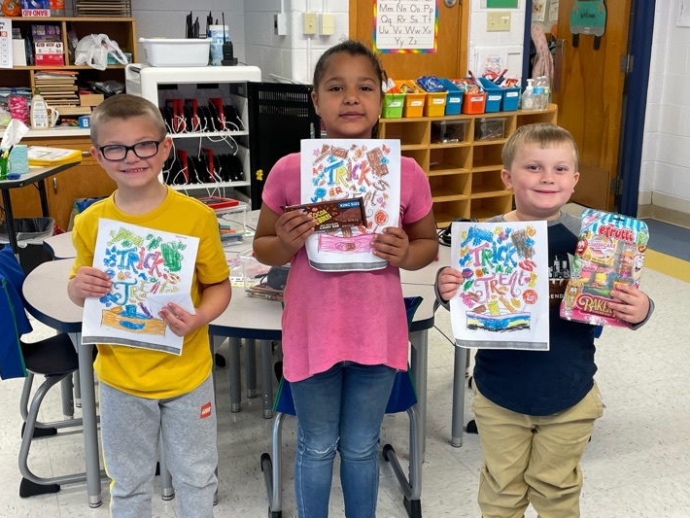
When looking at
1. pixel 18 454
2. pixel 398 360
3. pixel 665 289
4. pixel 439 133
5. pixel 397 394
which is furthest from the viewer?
pixel 439 133

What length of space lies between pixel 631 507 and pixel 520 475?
710 mm

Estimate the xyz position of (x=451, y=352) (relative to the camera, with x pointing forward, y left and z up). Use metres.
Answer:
(3.36, -0.48, -0.42)

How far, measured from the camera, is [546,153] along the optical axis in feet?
5.14

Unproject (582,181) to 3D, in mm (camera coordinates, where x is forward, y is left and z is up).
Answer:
(6131, -1951, 638)

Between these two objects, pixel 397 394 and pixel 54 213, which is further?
pixel 54 213

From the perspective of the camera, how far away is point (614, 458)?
247cm

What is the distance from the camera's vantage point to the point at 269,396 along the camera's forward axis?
269 cm

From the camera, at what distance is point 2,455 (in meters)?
2.49

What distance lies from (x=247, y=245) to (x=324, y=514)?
1.10 meters

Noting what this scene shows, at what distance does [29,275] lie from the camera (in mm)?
2369

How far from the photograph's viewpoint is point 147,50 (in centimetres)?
419

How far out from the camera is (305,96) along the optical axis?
291 cm

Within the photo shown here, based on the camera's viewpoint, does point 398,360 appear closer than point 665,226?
Yes

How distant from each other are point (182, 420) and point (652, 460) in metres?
1.60

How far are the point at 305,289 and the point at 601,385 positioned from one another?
71.9 inches

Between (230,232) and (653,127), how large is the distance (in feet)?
13.6

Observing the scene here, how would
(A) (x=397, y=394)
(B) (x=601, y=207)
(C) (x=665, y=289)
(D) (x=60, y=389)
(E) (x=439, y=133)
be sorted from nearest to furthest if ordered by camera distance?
(A) (x=397, y=394), (D) (x=60, y=389), (C) (x=665, y=289), (E) (x=439, y=133), (B) (x=601, y=207)

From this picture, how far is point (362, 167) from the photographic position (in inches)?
61.6

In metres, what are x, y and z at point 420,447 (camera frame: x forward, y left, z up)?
(2.16, -0.22, -0.54)

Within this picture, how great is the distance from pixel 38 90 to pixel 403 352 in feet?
12.8

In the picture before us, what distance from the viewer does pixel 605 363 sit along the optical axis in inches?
126

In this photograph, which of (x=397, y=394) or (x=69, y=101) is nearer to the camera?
(x=397, y=394)
